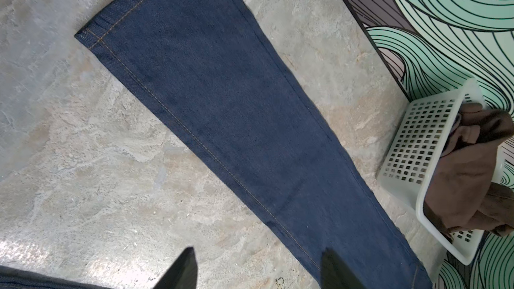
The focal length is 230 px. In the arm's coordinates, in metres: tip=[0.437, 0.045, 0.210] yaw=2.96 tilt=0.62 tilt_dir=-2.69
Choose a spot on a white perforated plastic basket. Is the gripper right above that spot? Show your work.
White perforated plastic basket: pixel (405, 173)
Going straight down, the gripper lands at: (175, 155)
Offset right in the picture ≈ 0.376 m
Offset up in the picture ≈ -0.066 m
Picture right, in the arm's axes = (cos(yaw), sin(yaw)) = (cos(2.96), sin(2.96)) = (-0.984, 0.181)
Picture up, in the arm's axes = (-sin(yaw), cos(yaw)) = (-0.181, -0.984)
Move = offset right × picture right + offset up × picture up = 0.376 × (-0.984, 0.181) + (-0.066) × (-0.181, -0.984) = (-0.358, 0.133) m
Target = tip + move = (0.437, 0.045) + (-0.358, 0.133) = (0.079, 0.178) m
Distance to move = √((-0.358)² + 0.133²) = 0.382 m
Lined up (within 0.02 m)? 0.382 ≥ 0.02, so no
